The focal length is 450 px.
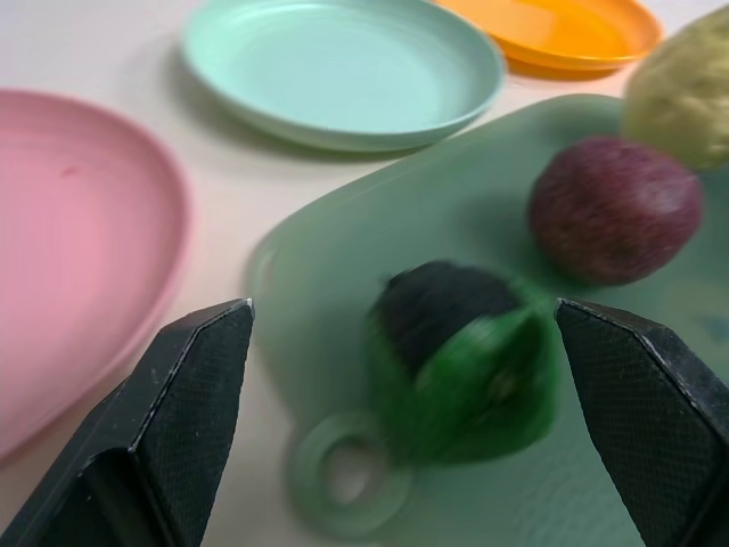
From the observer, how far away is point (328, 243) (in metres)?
0.193

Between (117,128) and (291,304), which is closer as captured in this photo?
(291,304)

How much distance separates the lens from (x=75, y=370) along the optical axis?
0.137 metres

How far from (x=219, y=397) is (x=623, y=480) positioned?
0.238 ft

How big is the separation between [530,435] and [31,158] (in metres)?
0.233

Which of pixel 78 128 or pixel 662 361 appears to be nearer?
pixel 662 361

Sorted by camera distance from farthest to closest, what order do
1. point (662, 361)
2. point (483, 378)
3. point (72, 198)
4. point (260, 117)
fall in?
point (260, 117) > point (72, 198) > point (483, 378) > point (662, 361)

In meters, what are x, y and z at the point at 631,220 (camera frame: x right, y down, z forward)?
(0.094, -0.019, 0.157)

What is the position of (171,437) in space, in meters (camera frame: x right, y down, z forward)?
(-0.027, 0.023, 0.064)

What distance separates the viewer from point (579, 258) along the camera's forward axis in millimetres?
169

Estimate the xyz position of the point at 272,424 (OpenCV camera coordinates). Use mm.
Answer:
(-29, 47, 141)

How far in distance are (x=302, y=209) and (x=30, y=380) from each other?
0.119 m

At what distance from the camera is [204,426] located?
0.241ft

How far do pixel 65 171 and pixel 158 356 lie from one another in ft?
0.579

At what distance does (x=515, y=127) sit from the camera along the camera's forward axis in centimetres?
27.3

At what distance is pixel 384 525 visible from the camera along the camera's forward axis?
126 mm

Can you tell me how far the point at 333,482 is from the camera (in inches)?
5.19

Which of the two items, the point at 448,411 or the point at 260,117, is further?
the point at 260,117

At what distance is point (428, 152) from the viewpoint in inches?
9.69

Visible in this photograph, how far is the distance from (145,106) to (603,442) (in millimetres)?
265

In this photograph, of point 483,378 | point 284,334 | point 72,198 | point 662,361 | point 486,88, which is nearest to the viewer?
point 662,361

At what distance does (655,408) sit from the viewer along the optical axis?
0.068m

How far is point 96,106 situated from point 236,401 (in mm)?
185
